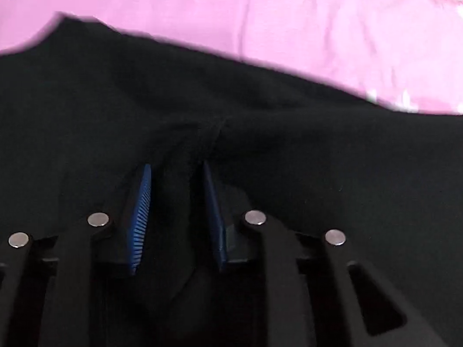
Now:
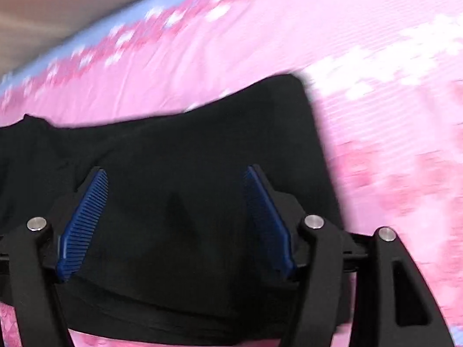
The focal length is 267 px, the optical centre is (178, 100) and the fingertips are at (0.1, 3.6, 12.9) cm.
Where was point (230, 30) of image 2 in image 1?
[388, 13]
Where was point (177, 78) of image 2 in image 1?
[341, 35]
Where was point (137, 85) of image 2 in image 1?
[269, 17]
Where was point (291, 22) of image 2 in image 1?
[449, 43]
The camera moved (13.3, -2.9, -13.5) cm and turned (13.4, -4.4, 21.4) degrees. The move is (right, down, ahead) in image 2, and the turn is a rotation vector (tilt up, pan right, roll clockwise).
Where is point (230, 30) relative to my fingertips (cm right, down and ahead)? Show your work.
Same point in image 1: (388, 13)
Lens distortion: too large to triangulate
Estimated depth ≈ 35.3 cm
Right of the camera ≈ 7.1 cm
Down from the camera ≈ -9.6 cm
Offset = (right, down, depth) - fingertips = (7.1, -9.6, 35.3) - (0.1, 3.6, 12.9) = (7.0, -13.2, 22.4) cm
Between the fingers? no
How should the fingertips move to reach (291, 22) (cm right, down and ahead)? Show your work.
Same point in image 1: (449, 43)
Lens distortion: too large to triangulate
Estimated depth ≈ 30.8 cm
Right of the camera ≈ 14.3 cm
Down from the camera ≈ -9.9 cm
Offset = (right, down, depth) - fingertips = (14.3, -9.9, 30.8) - (0.1, 3.6, 12.9) = (14.2, -13.5, 17.9) cm
Between the fingers? no
